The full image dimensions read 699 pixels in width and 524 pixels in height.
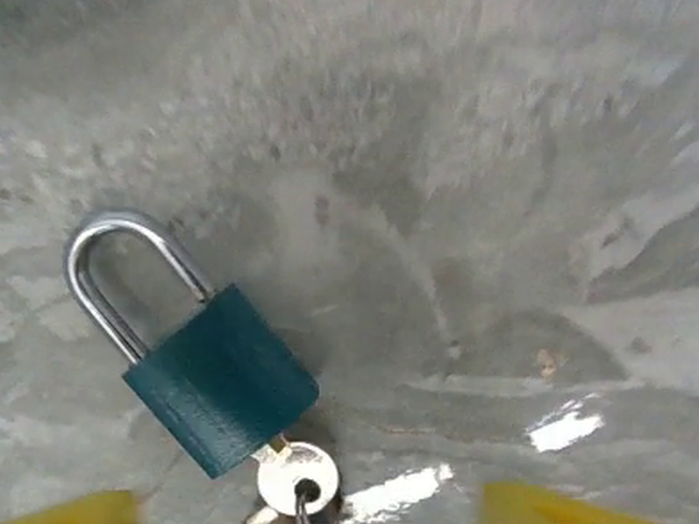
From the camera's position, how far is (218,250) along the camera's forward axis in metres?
0.121

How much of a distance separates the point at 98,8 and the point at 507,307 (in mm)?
86

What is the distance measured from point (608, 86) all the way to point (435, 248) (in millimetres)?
39

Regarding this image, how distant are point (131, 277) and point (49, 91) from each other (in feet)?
0.115

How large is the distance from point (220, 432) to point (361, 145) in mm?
54

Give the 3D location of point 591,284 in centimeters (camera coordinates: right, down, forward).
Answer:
(4.1, 0.4, 12.2)

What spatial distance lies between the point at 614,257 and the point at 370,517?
0.064m

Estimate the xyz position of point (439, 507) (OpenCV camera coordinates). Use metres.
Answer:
(0.016, 0.045, 0.129)

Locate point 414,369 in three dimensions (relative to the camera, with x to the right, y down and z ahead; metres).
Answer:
(0.011, 0.019, 0.125)

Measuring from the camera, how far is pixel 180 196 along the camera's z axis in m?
0.119

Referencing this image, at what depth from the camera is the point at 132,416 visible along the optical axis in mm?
126

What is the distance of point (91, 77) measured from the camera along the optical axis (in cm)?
11.6

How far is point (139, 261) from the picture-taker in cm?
12.2

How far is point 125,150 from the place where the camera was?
0.118 metres

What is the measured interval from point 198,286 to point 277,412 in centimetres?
2.6

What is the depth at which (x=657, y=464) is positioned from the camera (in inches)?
5.02

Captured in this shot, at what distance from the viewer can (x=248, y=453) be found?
0.118 m

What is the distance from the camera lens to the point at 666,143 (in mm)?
118
